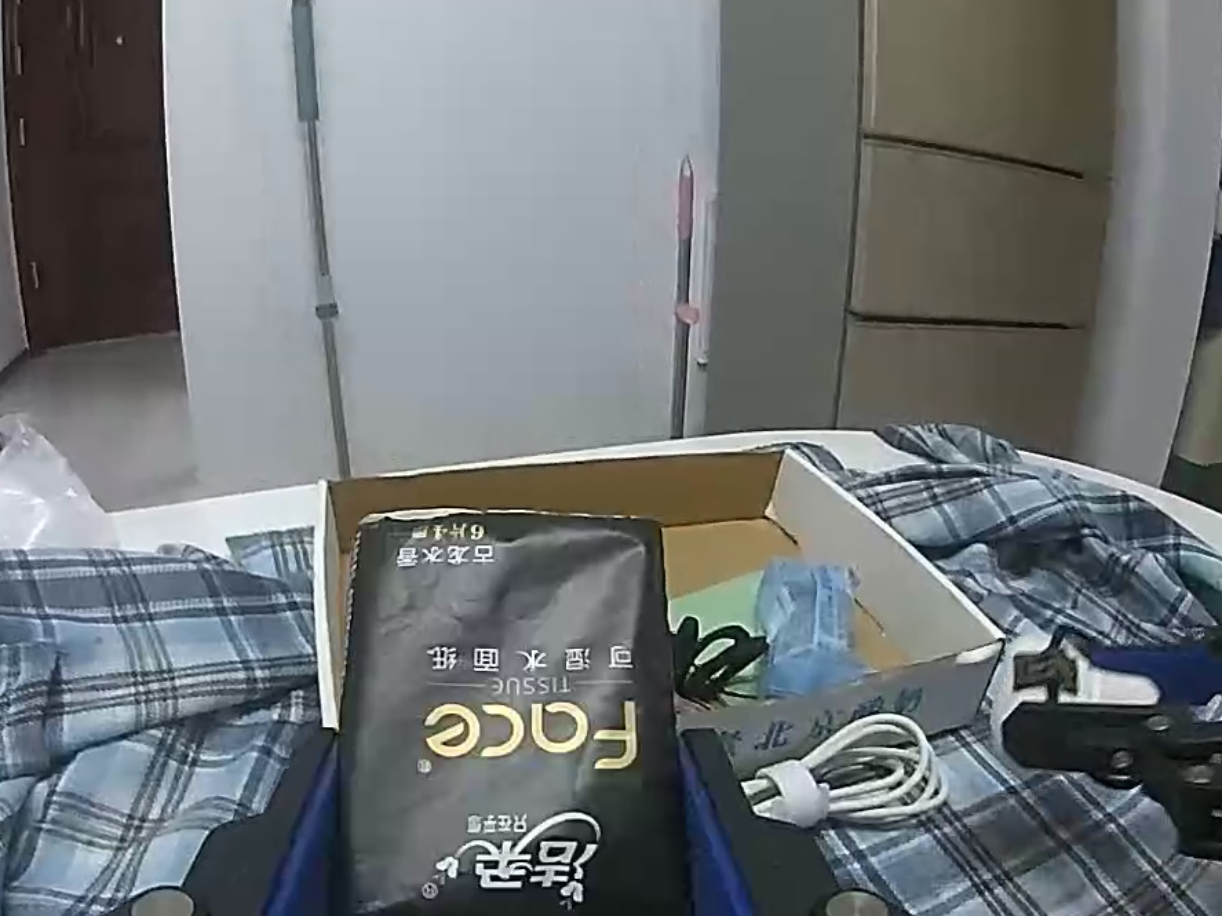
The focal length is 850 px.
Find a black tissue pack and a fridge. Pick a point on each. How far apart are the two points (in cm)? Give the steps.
Black tissue pack: pixel (506, 685), depth ≈ 11.3 cm
Fridge: pixel (904, 269), depth ≈ 103.5 cm
Gap across the image ≈ 66.4 cm
Depth gap = 103.5 − 11.3 = 92.2 cm
Straight-line distance = √(gap across the image² + depth gap²) = √(66.4² + 92.2²) = 113.6 cm
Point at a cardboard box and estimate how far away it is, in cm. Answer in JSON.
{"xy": [734, 511], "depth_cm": 43.5}
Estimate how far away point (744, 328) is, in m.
1.402
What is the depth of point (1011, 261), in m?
1.056
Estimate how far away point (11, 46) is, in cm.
294.6
